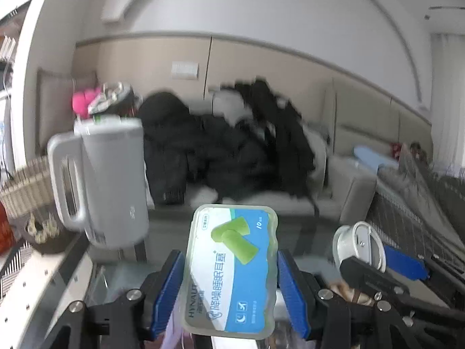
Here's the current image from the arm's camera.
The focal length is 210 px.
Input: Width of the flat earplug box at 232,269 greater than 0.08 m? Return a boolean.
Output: False
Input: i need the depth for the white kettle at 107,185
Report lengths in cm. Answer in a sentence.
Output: From the viewpoint of this photo, the white kettle at 107,185 is 30.0 cm away.
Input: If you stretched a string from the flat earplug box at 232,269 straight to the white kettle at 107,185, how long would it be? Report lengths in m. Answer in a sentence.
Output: The straight-line distance between the flat earplug box at 232,269 and the white kettle at 107,185 is 0.288 m.
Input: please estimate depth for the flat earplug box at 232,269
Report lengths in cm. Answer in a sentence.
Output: The camera is separated from the flat earplug box at 232,269 by 10.6 cm.
